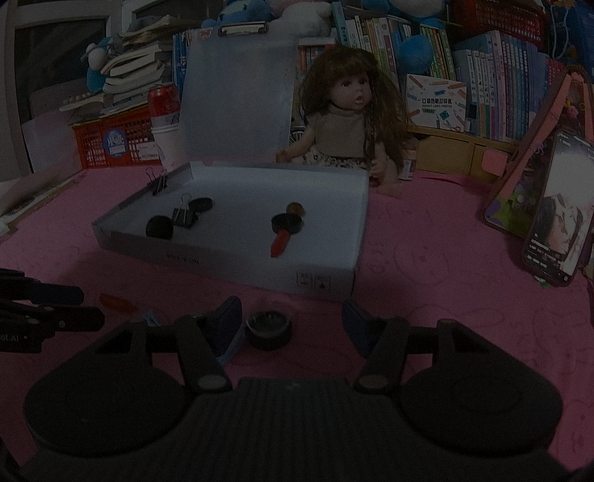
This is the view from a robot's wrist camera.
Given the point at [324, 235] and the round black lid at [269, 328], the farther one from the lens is the point at [324, 235].
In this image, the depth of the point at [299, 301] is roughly 0.219 m.
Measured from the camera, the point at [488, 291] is 0.214 m away.
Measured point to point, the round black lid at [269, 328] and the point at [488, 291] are 0.206 m apart.
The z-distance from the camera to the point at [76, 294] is 0.193 m.
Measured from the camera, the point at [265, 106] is 0.455 m away.
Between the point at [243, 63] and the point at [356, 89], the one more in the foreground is the point at [356, 89].
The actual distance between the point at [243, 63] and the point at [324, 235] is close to 0.379 m.
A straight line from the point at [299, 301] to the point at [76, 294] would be 0.206 m long.
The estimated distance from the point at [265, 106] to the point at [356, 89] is 0.173 m.
